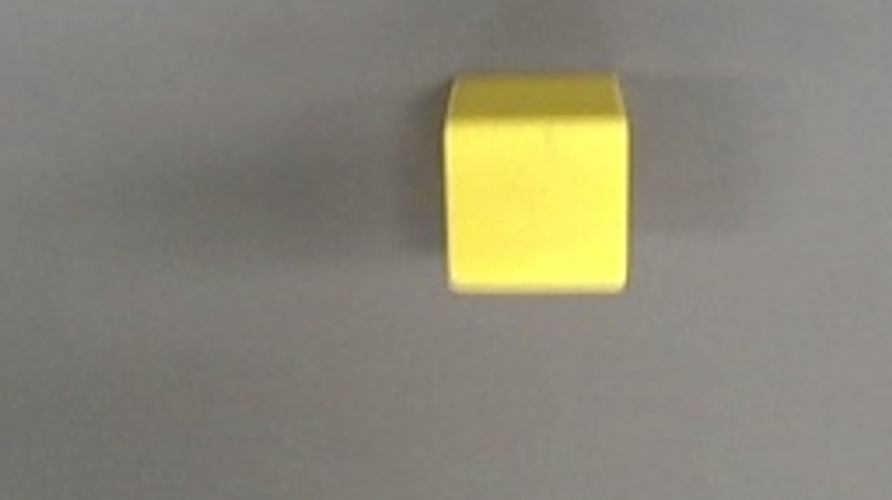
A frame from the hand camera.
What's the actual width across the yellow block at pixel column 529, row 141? My estimate is 2.0in.
